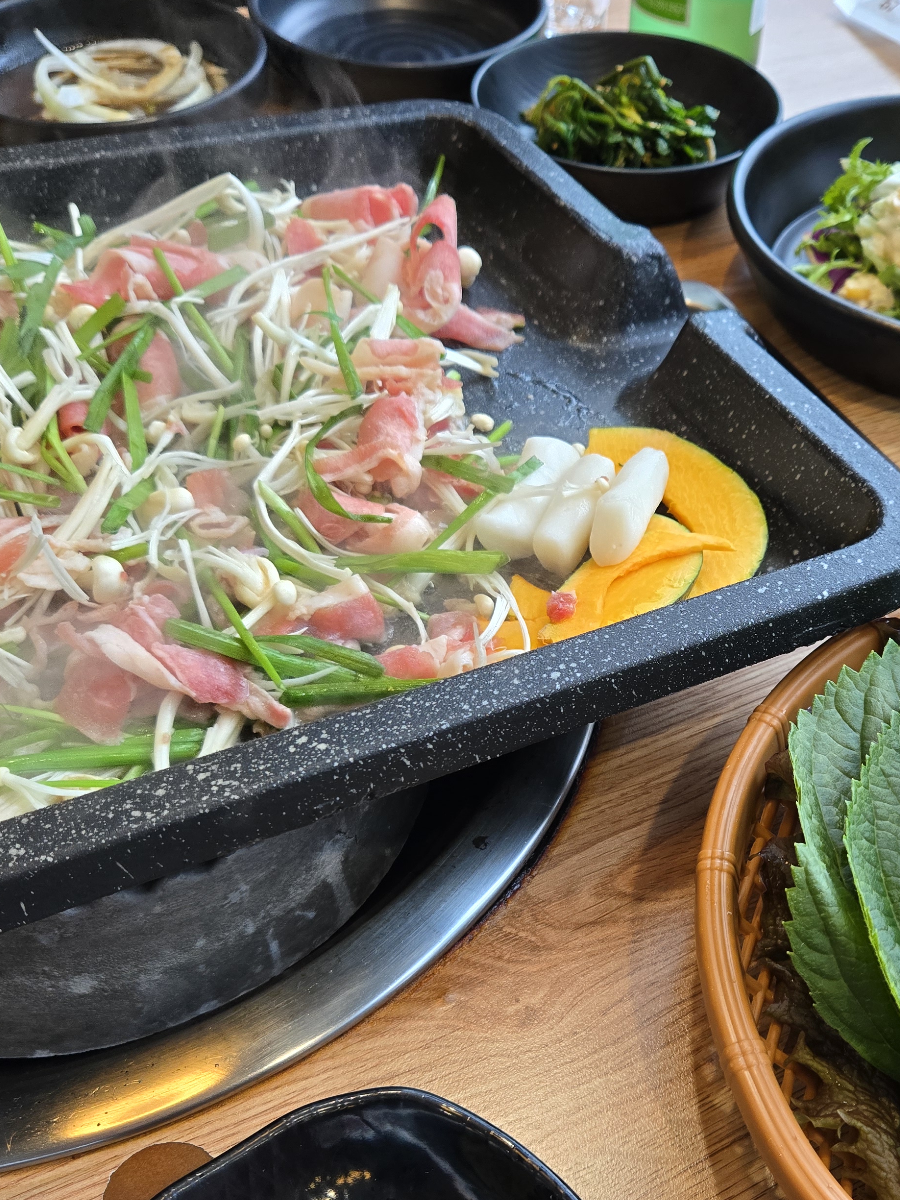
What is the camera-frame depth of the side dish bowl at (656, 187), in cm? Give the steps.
Edges: (470, 96), (779, 97)
Real span across the view ≈ 13.7 cm
Apparent span = √((779 - 470)² + (97 - 96)²) = 309 px
Focal length ≈ 1300 px
Distance from the camera = focal length · real span / apparent span = 1300 · 13.7 / 309 = 57.6 cm
